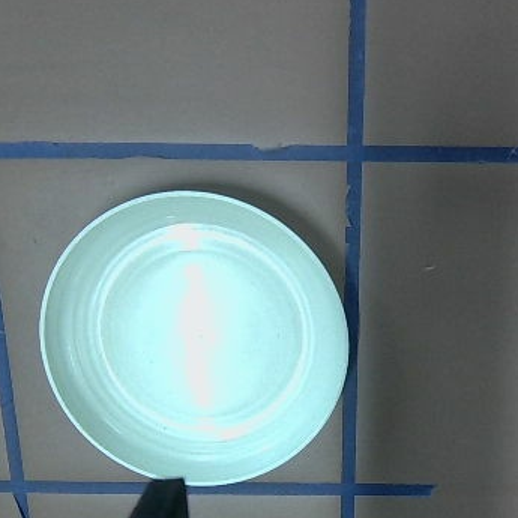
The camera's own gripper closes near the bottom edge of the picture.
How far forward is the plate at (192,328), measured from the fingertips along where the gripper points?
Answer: 12.0 inches
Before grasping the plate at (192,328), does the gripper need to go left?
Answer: yes
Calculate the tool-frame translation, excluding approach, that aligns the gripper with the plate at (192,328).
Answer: left by 4.7 inches and down by 1.1 inches
